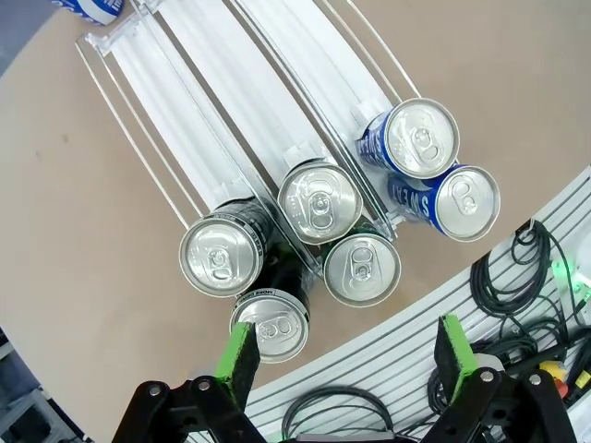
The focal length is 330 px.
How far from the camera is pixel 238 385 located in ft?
0.382

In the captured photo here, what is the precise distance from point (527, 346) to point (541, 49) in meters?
0.514

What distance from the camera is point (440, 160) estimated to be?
19.5 centimetres

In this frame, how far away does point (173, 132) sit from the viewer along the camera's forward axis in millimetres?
327

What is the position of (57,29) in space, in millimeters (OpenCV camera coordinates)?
(-332, -284, 303)

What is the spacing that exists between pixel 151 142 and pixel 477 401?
1.214 feet

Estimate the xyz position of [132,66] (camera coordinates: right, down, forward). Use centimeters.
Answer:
(-19.0, -19.3, 31.1)

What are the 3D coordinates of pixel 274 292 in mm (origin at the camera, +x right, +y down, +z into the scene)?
(-17, 36, 215)

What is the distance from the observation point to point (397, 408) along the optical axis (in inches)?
22.70

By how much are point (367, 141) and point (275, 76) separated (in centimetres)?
13.1

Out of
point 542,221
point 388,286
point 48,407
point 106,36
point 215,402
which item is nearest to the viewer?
point 215,402

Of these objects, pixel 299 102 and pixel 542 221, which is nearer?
pixel 299 102

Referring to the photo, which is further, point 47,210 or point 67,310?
point 67,310

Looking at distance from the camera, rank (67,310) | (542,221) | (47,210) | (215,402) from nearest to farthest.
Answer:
(215,402), (47,210), (67,310), (542,221)

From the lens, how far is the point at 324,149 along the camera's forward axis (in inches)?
12.86

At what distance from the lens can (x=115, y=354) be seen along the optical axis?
15.93 inches

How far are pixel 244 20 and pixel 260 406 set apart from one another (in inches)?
24.49

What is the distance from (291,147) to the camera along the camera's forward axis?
31.8cm

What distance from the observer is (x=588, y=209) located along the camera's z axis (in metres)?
0.473

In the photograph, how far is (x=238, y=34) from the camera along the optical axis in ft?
0.990

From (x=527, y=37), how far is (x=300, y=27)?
0.281m

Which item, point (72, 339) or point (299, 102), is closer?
point (299, 102)

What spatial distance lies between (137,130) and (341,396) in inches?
21.37
